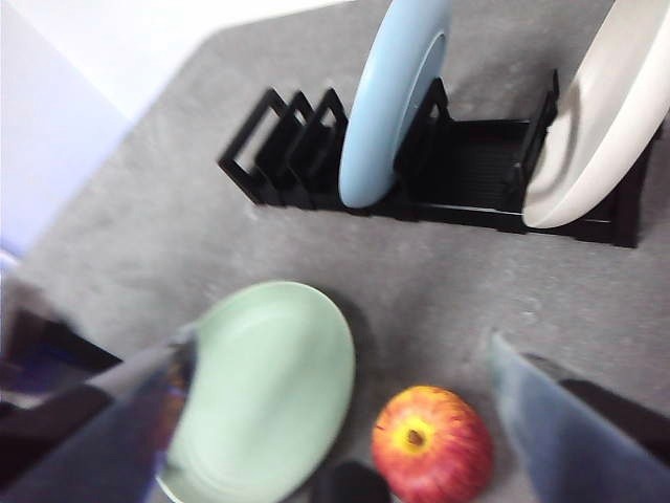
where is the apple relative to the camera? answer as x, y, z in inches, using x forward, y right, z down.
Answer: (10.7, 2.0, 4.3)
